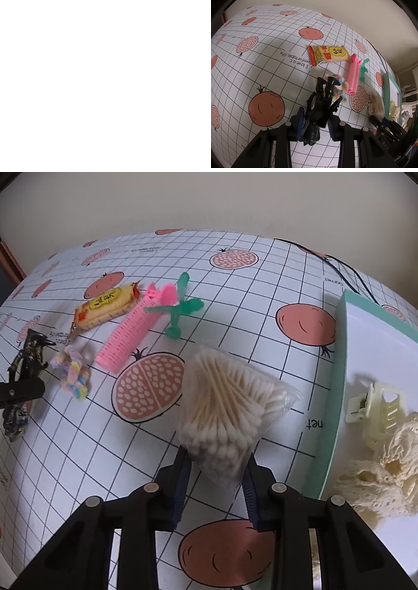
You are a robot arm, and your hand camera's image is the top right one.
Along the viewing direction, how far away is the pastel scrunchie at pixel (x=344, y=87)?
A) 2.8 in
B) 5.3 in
B
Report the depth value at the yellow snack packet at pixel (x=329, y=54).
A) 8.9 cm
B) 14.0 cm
B
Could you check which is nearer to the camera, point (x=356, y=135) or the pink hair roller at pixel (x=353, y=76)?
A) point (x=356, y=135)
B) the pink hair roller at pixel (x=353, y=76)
A
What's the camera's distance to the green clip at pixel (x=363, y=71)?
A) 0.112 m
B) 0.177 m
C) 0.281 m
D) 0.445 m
B
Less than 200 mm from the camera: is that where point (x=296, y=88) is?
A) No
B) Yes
B
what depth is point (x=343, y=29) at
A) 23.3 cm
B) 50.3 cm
A
